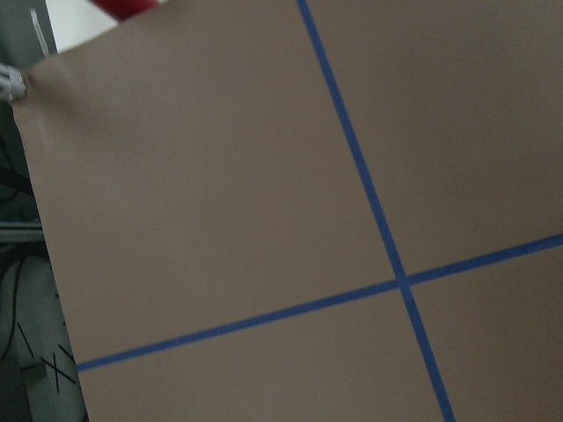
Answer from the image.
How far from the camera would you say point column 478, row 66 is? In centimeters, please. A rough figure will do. Maybe 39 cm.
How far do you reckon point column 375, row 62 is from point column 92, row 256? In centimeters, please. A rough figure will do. Around 39 cm, point to point.
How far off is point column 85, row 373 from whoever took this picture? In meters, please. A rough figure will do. Looks like 0.49 m.
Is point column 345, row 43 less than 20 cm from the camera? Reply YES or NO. NO
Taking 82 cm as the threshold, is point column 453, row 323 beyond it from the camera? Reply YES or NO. NO
